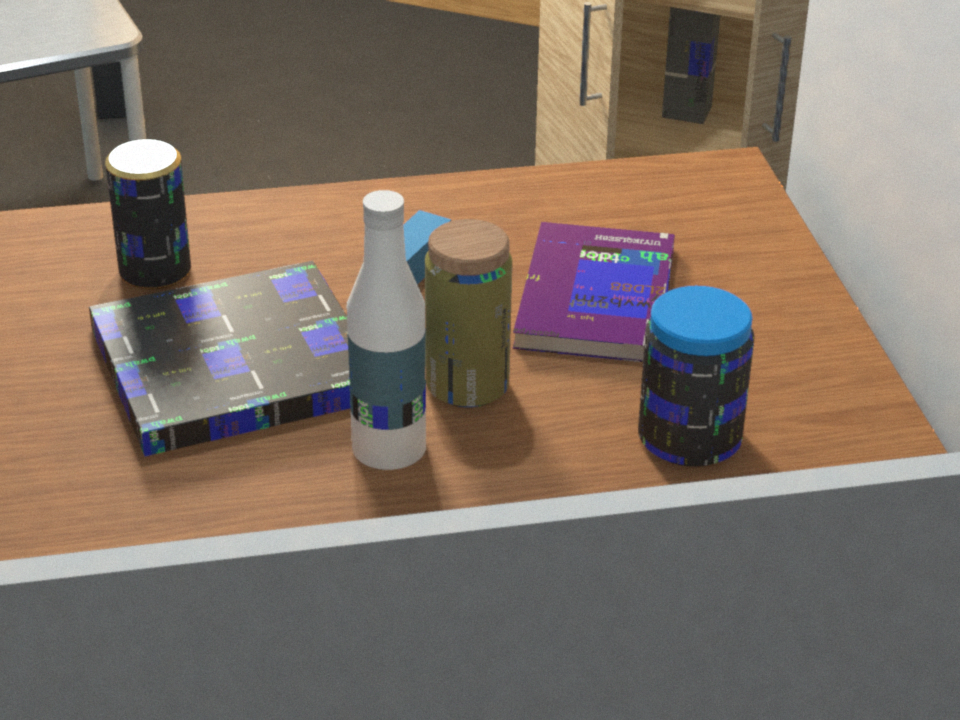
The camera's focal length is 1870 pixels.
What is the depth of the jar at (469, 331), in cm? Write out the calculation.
Physical size ~ 15.6 cm
Endpoints: (469, 219), (469, 406)
Apparent size = 406 - 219 = 187 px
Depth = focal length * physical size / apparent size = 1870 * 15.6 / 187 = 156.0 cm
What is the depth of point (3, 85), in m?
3.856
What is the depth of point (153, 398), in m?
1.518
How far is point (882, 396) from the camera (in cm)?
157.2
